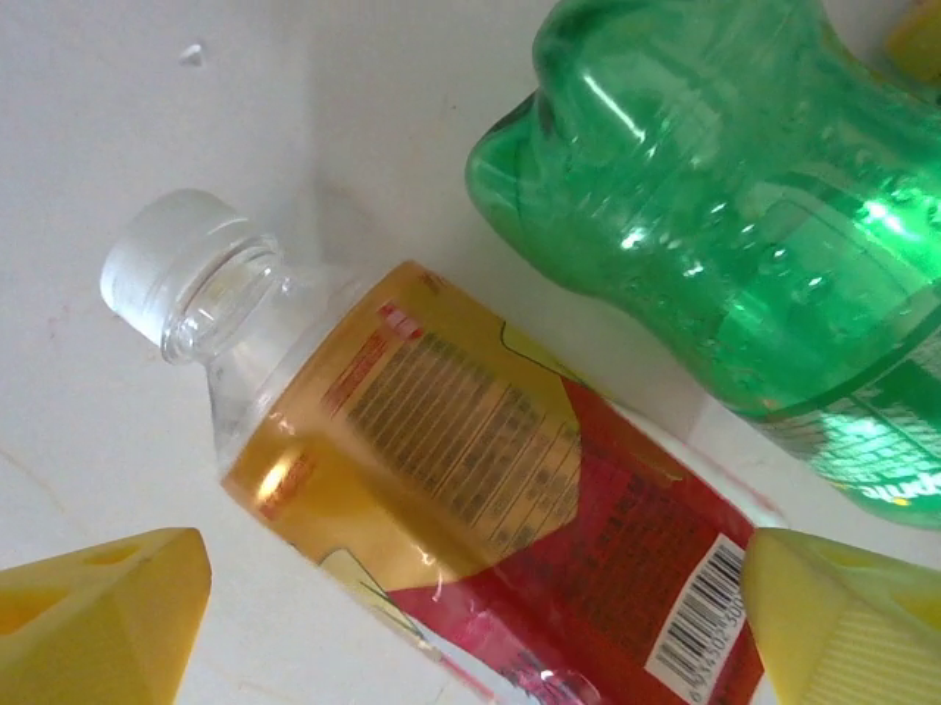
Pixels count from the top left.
Is the gripper lined up with the green bottle to within 30 millimetres? Answer yes or no.
no
Give the depth of the green bottle relative to the camera.
90 millimetres
